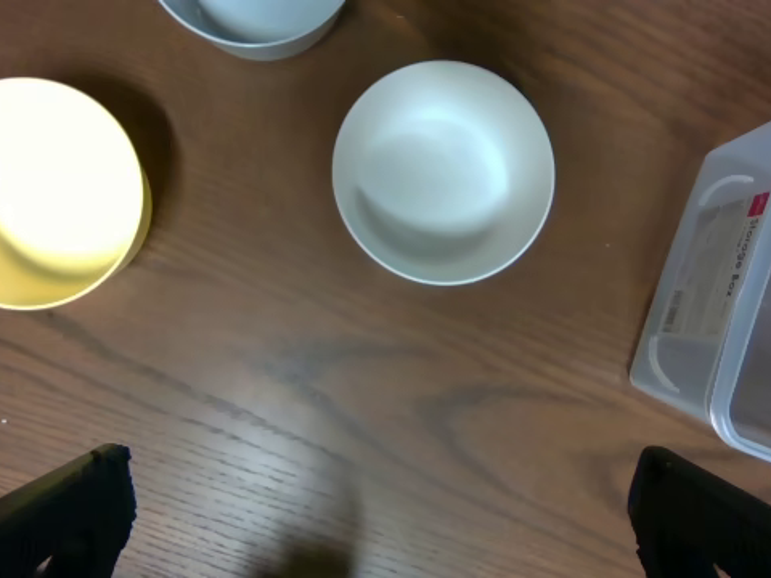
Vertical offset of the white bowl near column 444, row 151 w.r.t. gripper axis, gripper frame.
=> In the eye-in-hand camera, the up/down gap between the gripper's aim and the white bowl near column 444, row 151 is 8mm up.
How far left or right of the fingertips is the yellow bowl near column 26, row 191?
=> The arm's lateral step to align the jaws with the yellow bowl near column 26, row 191 is 205mm left.
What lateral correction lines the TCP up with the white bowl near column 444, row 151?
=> The arm's lateral step to align the jaws with the white bowl near column 444, row 151 is 43mm right.
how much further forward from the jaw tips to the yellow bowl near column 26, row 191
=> Ignoring sideways offset, the yellow bowl near column 26, row 191 is ahead of the fingertips along the tool axis by 229mm.
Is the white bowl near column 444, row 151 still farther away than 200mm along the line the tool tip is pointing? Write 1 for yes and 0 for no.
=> 1
